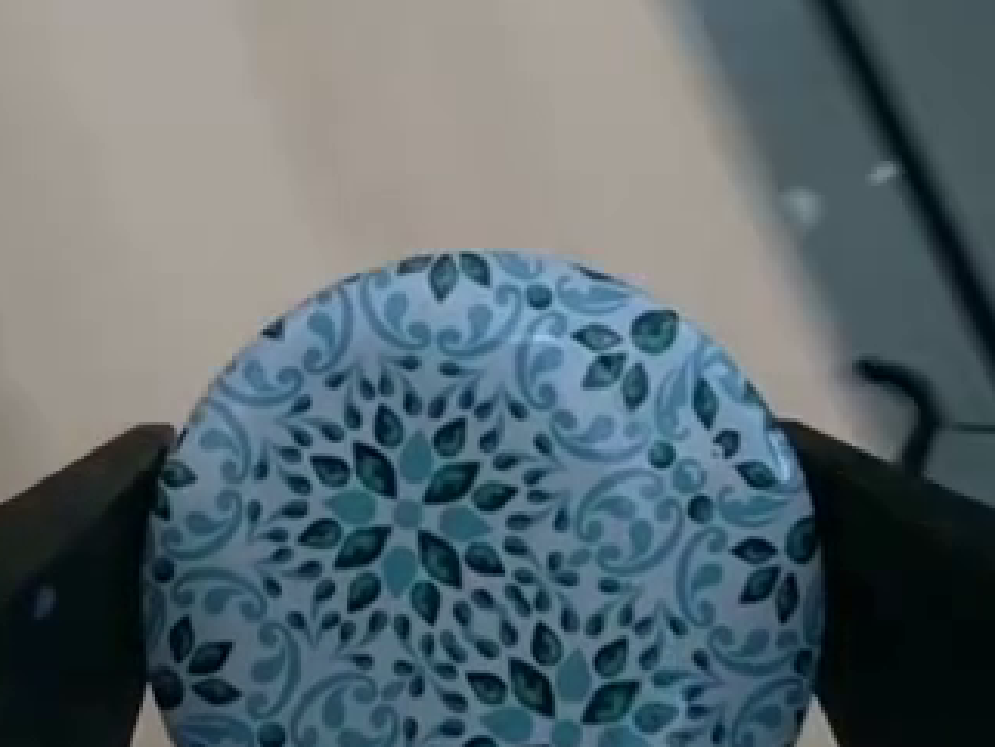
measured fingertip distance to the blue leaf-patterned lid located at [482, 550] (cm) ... 3
